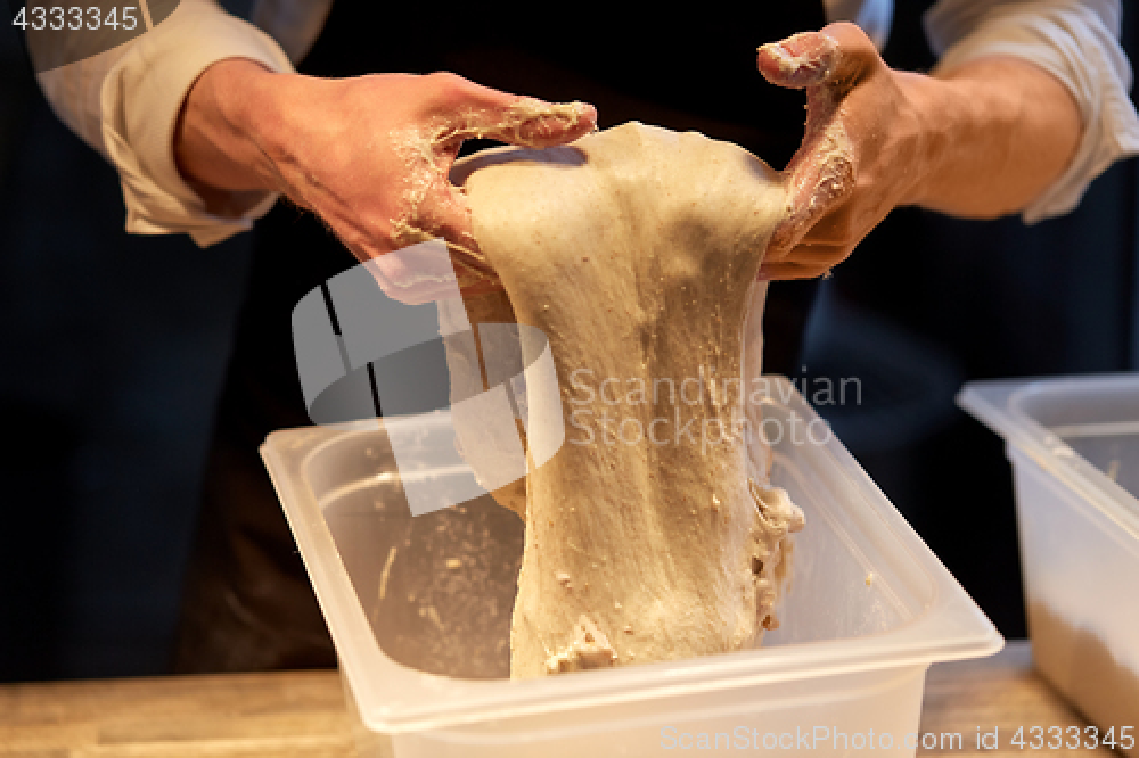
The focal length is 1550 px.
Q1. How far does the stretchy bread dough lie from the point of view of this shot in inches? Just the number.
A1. 25

